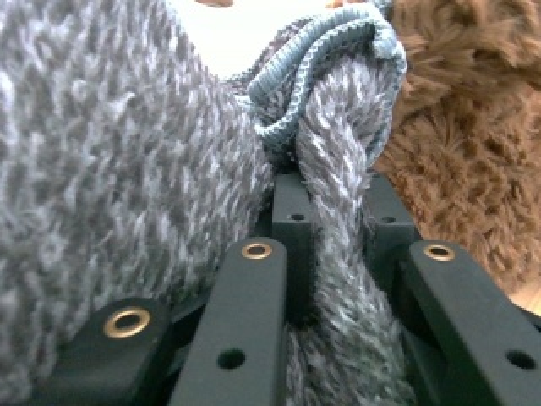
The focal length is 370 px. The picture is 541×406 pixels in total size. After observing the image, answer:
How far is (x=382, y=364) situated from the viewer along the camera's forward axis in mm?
73

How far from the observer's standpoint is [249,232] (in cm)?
9.6

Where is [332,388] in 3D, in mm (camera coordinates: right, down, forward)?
(14, 41, 80)

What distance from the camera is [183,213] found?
0.293ft

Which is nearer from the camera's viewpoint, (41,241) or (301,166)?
(41,241)

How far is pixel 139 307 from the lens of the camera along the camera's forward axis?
66 mm

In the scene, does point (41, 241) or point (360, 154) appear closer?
point (41, 241)

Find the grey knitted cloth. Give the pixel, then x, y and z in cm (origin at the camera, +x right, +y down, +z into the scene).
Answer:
[90,170], at (-3.6, -0.7, 7.6)

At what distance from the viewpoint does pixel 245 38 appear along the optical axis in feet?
1.23

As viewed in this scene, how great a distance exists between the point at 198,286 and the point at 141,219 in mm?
20

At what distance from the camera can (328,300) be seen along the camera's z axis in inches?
3.23

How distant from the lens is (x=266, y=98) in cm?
10.5

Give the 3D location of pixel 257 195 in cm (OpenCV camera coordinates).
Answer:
(-0.3, -0.2, 9.8)

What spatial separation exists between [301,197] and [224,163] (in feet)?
0.07

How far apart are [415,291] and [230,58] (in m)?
0.32

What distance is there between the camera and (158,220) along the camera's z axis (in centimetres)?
8.7

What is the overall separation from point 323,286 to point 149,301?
0.04 metres
